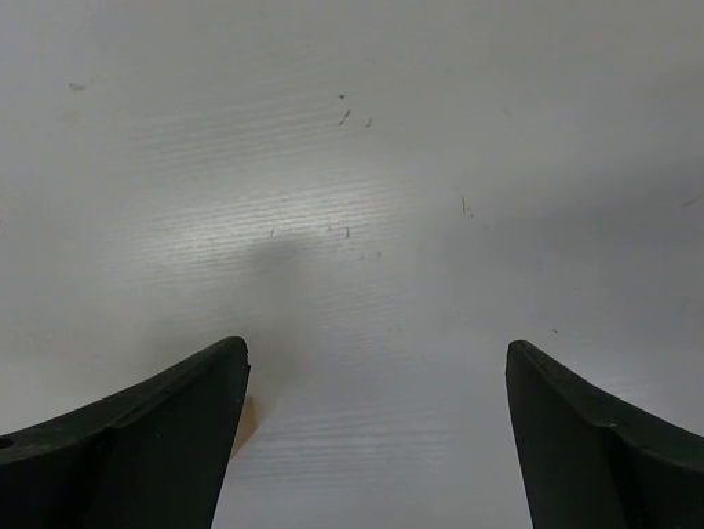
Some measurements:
range to the point at (397, 145) ... 31 cm.
the point at (460, 13)/the point at (110, 256) closer to camera ... The point at (460, 13).
camera-to-point at (65, 132) distance ... 36 cm.
